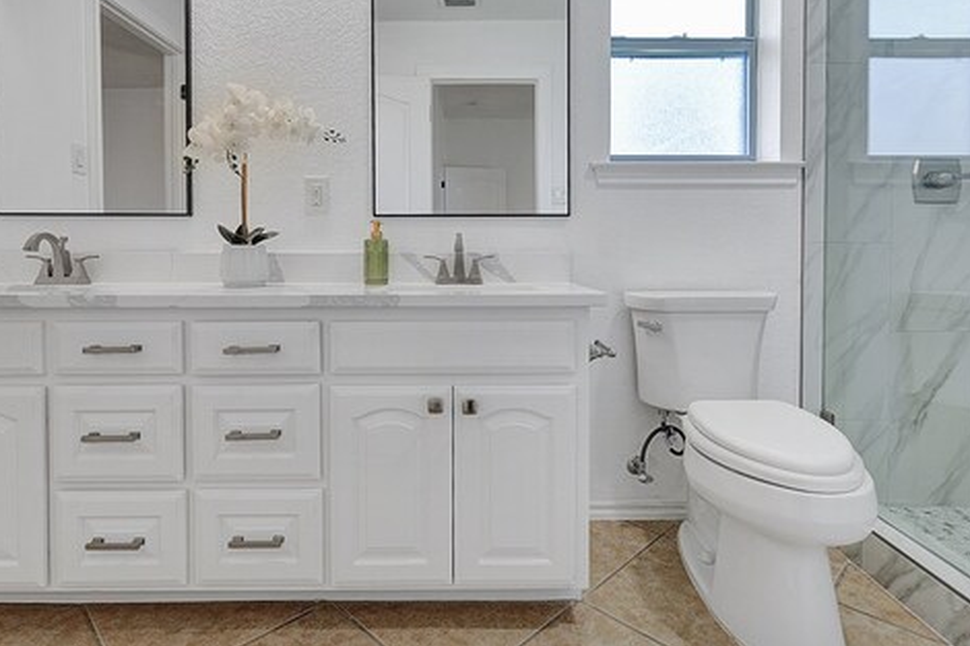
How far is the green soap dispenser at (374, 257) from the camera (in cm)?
163.9
